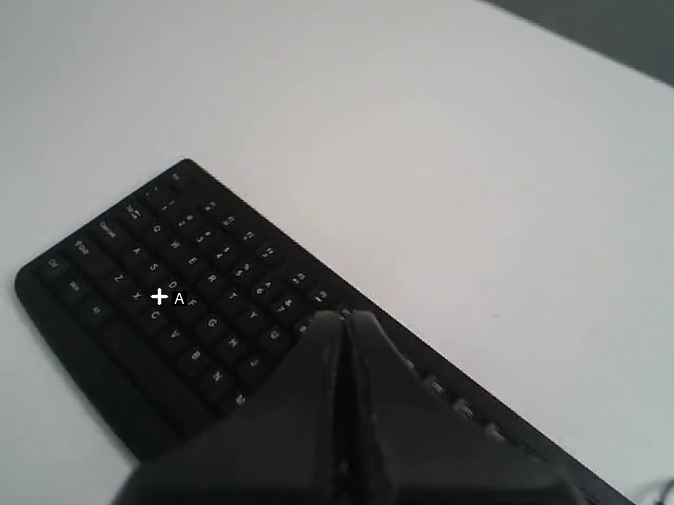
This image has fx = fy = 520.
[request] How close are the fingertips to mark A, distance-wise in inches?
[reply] 8.7 inches.
